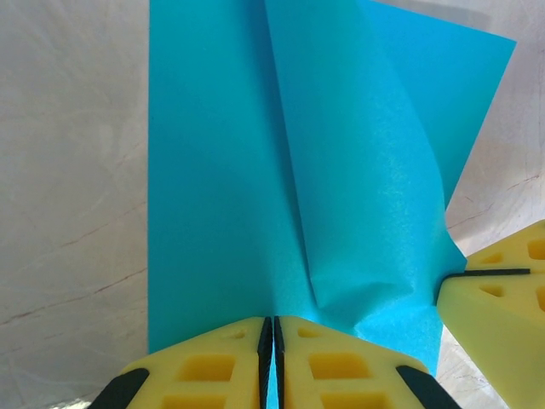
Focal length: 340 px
**Which one is more distant from the lens: the point at (500, 135) or the teal-blue paper at (214, 170)?
A. the point at (500, 135)
B. the teal-blue paper at (214, 170)**
A

**Which one is more distant from the lens: the point at (436, 239) or the point at (141, 349)?
A. the point at (141, 349)
B. the point at (436, 239)**
B

**Which one is more distant from the lens: the point at (357, 319) or the point at (192, 256)?
A. the point at (357, 319)
B. the point at (192, 256)**
A

**From where this photo was taken, how far away is the point at (267, 211)?
A. 4cm
B. 8cm**
B

